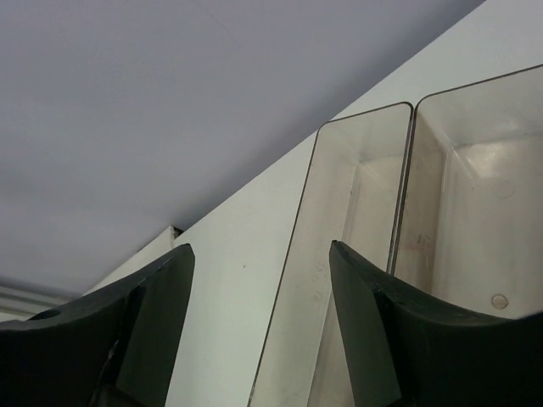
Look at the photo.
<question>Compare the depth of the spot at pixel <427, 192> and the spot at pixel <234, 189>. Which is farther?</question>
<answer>the spot at pixel <234, 189></answer>
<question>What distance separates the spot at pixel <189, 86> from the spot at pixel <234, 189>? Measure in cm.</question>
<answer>approx. 16 centimetres</answer>
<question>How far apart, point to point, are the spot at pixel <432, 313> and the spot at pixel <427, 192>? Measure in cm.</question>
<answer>approx. 16 centimetres</answer>
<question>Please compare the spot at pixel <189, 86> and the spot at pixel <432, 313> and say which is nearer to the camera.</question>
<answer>the spot at pixel <432, 313></answer>
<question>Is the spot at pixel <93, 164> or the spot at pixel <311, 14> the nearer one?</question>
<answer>the spot at pixel <311, 14></answer>
